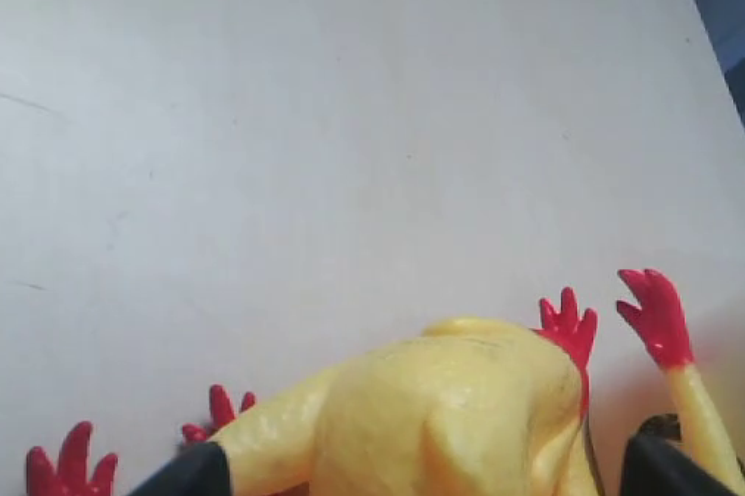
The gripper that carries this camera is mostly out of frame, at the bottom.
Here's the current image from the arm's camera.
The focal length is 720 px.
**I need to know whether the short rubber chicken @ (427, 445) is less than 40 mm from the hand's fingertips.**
no

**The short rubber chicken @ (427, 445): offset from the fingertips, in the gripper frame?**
1 mm to the right, 33 mm down, 67 mm forward

